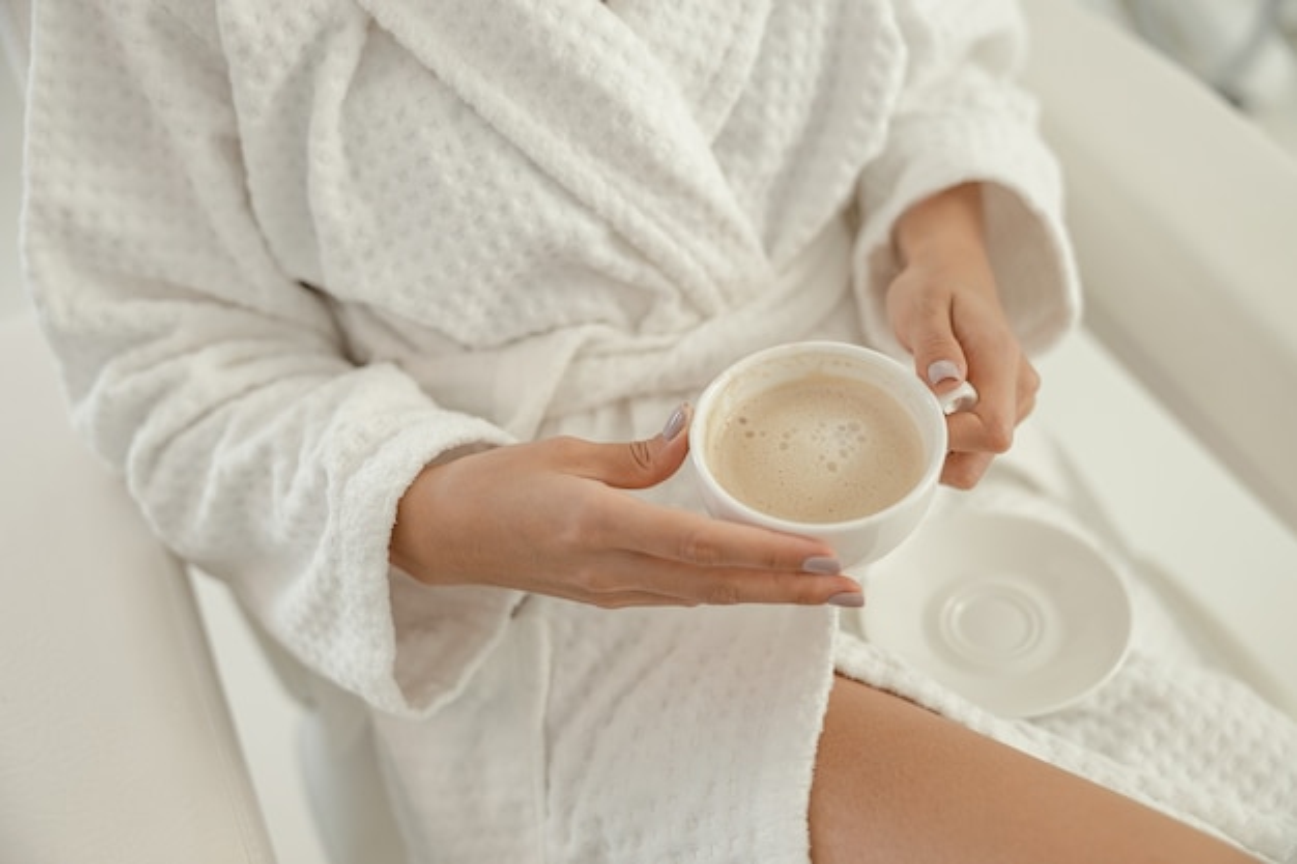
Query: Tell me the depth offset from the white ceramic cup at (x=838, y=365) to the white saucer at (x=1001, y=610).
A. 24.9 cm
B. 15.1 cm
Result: B. 15.1 cm
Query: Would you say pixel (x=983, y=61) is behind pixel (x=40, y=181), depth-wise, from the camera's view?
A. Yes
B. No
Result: A. Yes
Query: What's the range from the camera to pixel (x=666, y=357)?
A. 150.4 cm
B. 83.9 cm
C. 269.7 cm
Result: B. 83.9 cm
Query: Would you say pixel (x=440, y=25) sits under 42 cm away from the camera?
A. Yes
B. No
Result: B. No
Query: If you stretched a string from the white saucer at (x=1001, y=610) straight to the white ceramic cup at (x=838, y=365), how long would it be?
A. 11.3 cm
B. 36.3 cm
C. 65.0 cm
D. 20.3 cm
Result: D. 20.3 cm
